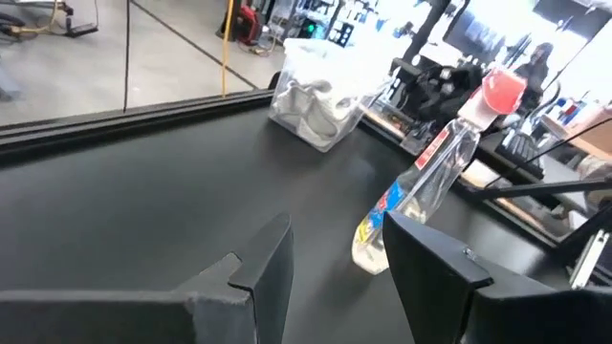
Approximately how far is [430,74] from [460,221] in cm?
43.3

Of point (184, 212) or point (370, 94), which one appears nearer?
point (184, 212)

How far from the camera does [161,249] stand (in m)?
0.313

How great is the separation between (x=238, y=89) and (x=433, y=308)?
124.55 inches

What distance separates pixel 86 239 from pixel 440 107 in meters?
0.632

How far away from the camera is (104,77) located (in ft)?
7.111

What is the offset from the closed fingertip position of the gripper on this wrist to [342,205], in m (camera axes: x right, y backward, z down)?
(0.046, -0.405, 0.030)

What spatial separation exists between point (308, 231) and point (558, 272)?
598mm

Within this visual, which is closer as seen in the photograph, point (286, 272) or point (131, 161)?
point (286, 272)

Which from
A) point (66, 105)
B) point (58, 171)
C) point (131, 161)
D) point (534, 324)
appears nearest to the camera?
point (534, 324)

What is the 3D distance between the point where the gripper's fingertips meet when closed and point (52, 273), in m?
0.272

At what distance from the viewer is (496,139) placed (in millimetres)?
1063

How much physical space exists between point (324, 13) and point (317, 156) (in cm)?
469.8

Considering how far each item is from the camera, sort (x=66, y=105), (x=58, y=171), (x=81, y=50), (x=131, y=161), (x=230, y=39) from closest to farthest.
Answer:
(x=58, y=171)
(x=131, y=161)
(x=66, y=105)
(x=81, y=50)
(x=230, y=39)

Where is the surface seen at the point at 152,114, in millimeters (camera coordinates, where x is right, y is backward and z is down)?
(-227, -450, -90)

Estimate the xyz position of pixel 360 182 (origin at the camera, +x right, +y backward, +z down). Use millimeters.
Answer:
(100, -604, 11)

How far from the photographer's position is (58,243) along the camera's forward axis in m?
0.275

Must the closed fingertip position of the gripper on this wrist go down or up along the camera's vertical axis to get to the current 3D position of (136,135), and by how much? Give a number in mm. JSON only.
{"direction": "up", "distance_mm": 76}

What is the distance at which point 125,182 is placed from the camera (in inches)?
14.20

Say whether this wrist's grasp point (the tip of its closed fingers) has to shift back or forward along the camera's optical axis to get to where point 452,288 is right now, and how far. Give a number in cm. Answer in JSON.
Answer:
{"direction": "back", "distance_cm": 4.6}

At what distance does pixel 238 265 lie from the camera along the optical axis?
2.64 inches

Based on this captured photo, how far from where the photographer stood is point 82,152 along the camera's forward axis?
0.367 metres

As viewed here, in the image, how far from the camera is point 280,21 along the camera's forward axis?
187.47 inches

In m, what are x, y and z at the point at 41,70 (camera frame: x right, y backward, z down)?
(-1.672, -1.923, -0.664)

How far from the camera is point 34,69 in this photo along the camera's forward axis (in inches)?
74.94

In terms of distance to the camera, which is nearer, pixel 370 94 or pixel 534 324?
pixel 534 324
